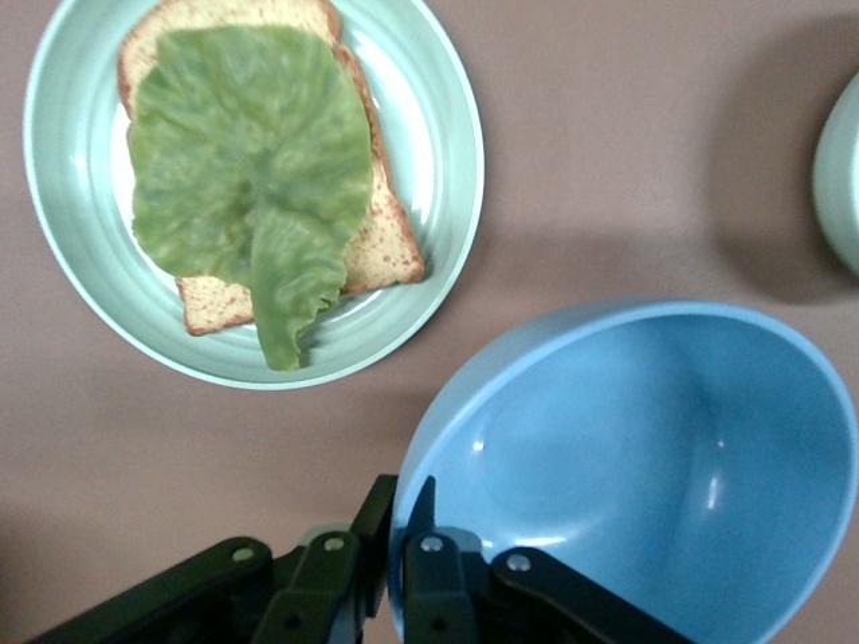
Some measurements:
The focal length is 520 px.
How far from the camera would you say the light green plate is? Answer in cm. 23.6 centimetres.
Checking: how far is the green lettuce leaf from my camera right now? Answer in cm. 21.9 centimetres.
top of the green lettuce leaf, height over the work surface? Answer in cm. 4.3 centimetres.
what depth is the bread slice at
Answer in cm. 23.6 centimetres.
